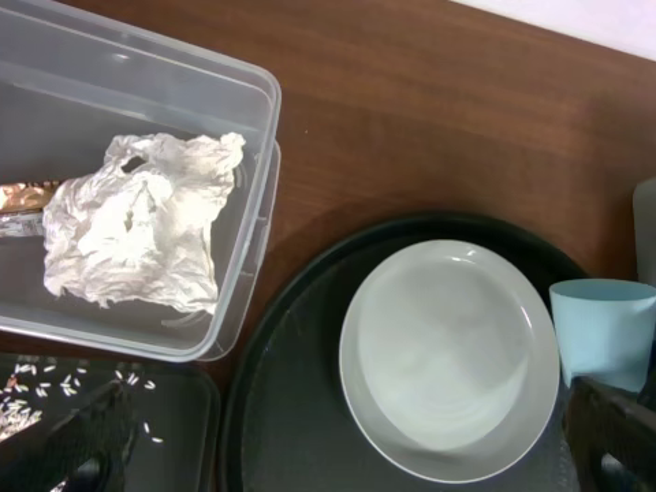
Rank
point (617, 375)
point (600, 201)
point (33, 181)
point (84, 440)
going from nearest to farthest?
point (84, 440) < point (617, 375) < point (33, 181) < point (600, 201)

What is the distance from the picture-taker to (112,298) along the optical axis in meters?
0.302

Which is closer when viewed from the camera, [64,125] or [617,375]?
[617,375]

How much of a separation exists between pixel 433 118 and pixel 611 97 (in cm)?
21.6

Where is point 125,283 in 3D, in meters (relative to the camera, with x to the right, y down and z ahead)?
(-0.132, 0.025, 0.297)

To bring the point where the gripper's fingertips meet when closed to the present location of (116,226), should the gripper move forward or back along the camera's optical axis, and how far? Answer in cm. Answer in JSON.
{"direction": "forward", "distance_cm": 20.0}

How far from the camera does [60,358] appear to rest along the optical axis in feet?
1.047

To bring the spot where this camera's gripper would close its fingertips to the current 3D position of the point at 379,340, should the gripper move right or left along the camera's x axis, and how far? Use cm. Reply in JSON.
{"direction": "right", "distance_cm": 3.7}

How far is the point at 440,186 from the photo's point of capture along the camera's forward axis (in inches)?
15.94

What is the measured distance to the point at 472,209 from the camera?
1.327 feet

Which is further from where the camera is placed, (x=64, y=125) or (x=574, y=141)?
(x=574, y=141)

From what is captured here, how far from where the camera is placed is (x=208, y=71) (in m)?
0.291

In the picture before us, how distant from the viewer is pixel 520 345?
37.5cm

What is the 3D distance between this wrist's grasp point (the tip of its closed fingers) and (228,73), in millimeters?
250

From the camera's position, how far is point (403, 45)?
0.433 meters

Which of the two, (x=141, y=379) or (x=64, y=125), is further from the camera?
(x=64, y=125)

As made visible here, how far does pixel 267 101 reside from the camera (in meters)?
0.295

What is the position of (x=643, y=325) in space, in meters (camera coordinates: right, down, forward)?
(0.227, 0.058, 0.305)

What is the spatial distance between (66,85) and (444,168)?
0.322 m

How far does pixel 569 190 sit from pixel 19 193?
465 mm

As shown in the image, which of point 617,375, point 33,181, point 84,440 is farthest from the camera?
point 33,181

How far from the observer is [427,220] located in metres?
0.373

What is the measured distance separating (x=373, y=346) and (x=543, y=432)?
0.544ft

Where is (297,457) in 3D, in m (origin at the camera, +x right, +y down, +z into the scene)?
(-0.023, 0.157, 0.330)

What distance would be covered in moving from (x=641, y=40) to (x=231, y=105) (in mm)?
454

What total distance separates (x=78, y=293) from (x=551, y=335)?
0.368 metres

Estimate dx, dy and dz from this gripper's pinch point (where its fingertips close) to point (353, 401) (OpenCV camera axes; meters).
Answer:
(0.015, 0.084, 0.240)
